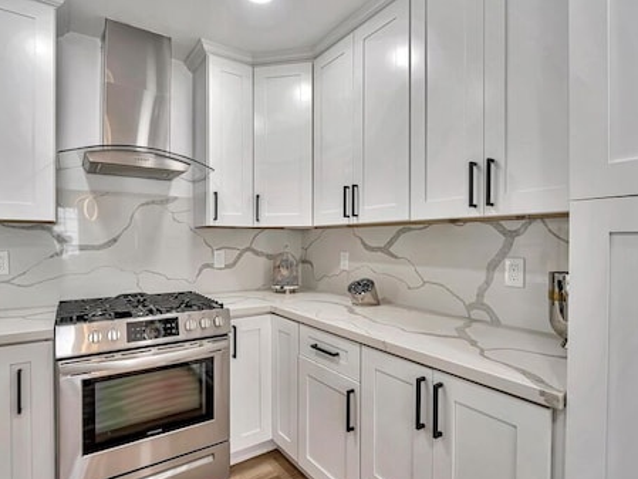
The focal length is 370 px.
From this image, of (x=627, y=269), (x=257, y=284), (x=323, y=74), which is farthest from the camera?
(x=257, y=284)

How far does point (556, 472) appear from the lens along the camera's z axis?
951mm

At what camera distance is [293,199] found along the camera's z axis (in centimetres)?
236

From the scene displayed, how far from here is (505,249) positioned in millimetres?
1679

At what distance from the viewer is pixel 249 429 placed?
2.04 metres

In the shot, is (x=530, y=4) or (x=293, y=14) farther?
(x=293, y=14)

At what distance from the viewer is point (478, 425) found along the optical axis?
3.65 feet

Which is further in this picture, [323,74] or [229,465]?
[323,74]

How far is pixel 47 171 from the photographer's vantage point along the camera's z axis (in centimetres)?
176

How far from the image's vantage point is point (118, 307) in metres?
1.81

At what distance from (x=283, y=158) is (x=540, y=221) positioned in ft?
4.83

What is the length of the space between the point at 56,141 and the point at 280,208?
4.19ft

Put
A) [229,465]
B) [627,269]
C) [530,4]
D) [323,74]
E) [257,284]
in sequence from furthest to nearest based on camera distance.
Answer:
[257,284]
[323,74]
[229,465]
[530,4]
[627,269]

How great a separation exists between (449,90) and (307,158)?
101cm

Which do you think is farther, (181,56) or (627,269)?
(181,56)

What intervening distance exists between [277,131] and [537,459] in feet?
6.83

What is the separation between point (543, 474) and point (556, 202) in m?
0.78

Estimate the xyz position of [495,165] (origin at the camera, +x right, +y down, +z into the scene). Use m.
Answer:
(0.63, -0.26, 1.37)

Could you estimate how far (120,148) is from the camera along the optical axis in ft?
5.90

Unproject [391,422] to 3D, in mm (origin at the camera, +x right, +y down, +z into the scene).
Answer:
(273, 704, 1396)

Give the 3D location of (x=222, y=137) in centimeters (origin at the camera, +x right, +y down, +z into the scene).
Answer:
(-60, -63, 229)

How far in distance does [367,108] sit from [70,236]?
5.94ft

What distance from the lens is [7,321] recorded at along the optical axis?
5.29 ft
